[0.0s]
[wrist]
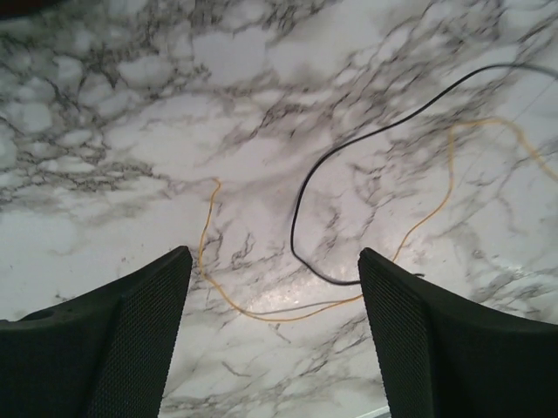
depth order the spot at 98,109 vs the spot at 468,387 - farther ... the spot at 98,109
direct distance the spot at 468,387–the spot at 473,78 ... 12.1 inches
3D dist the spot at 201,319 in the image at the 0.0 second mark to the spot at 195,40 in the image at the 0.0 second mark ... 9.2 inches
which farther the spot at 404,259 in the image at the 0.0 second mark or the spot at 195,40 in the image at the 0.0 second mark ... the spot at 404,259 in the image at the 0.0 second mark
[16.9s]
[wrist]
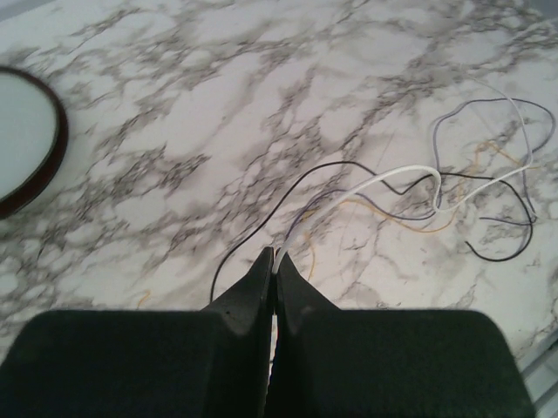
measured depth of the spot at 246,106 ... 17.3 inches
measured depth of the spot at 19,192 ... 14.1 inches
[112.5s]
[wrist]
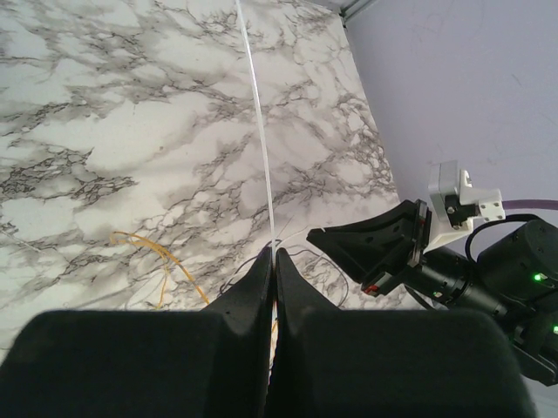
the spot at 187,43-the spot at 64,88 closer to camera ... the spot at 64,88
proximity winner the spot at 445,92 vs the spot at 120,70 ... the spot at 120,70
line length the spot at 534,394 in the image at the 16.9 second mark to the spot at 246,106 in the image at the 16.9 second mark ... 18.2 inches
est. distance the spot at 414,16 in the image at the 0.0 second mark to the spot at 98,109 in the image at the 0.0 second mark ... 10.5 inches
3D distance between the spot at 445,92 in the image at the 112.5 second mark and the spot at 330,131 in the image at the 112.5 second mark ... 11.3 inches
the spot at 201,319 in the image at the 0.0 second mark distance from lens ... 12.0 inches
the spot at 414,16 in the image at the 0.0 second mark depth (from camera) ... 11.0 inches
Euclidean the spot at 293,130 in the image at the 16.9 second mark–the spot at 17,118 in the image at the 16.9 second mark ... 12.7 inches
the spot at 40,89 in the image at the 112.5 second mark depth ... 13.6 inches
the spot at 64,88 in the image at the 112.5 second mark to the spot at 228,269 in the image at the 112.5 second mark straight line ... 10.9 inches
